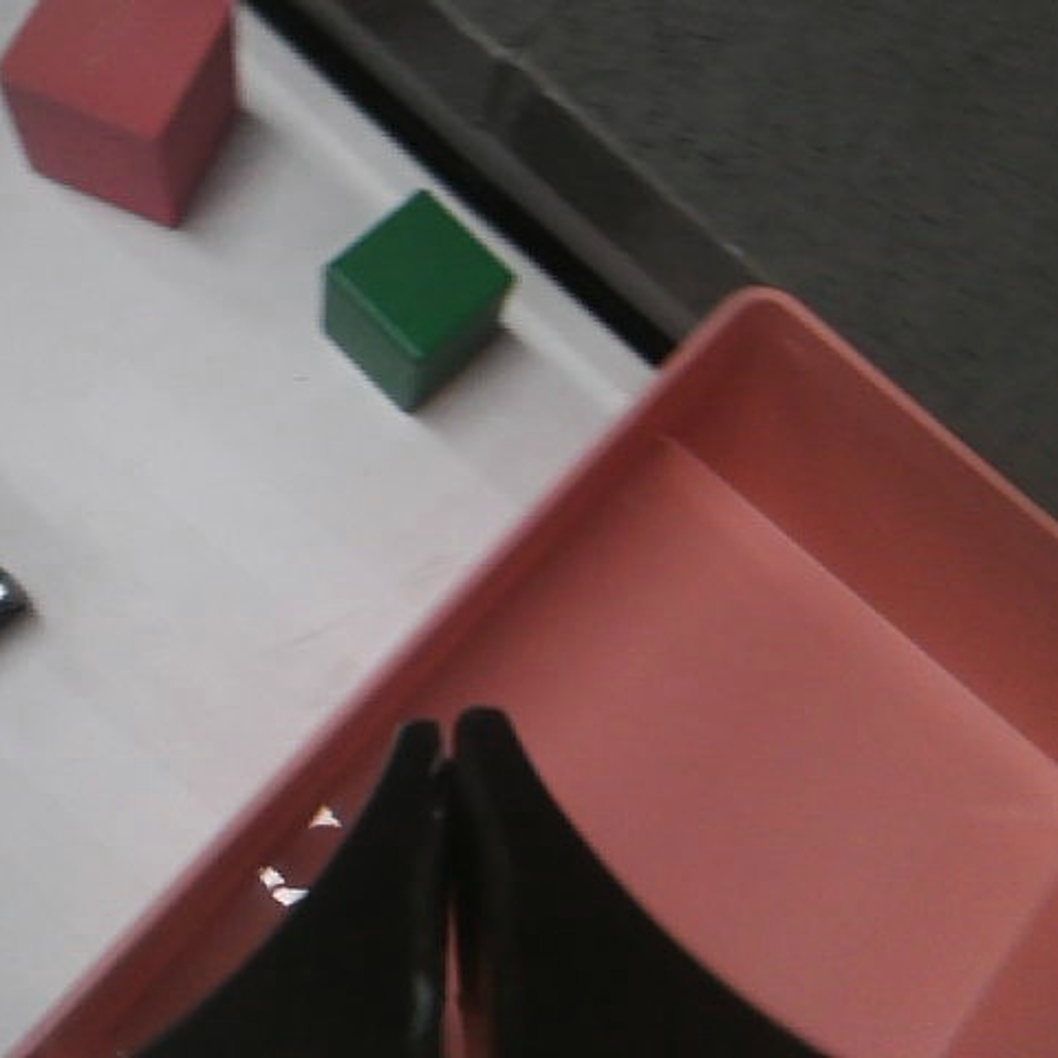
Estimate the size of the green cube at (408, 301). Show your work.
Actual span ≈ 6.4 cm
Edge pixels: (352, 358), (473, 237)
Apparent span = √((473 − 352)² + (358 − 237)²) = 171 px
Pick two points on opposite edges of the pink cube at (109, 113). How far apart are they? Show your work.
Actual span ≈ 7.9 cm
Edge pixels: (12, 113), (232, 113)
Apparent span = 232 − 12 = 220 px
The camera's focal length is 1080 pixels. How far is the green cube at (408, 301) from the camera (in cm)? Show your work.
Depth = focal length × actual span ÷ apparent span = 1080 × 6.4 ÷ 171 = 40.4 cm
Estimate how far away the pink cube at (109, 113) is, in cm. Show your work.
Depth = focal length × actual span ÷ apparent span = 1080 × 7.9 ÷ 220 = 38.8 cm
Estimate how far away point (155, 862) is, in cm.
35.6
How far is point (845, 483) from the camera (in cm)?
35.9
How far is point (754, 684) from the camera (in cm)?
39.5
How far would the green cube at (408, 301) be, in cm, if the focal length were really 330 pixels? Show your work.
Depth = focal length × actual span ÷ apparent span = 330 × 6.4 ÷ 171 = 12.4 cm
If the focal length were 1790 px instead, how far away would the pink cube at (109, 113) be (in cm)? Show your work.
Depth = focal length × actual span ÷ apparent span = 1790 × 7.9 ÷ 220 = 64.3 cm
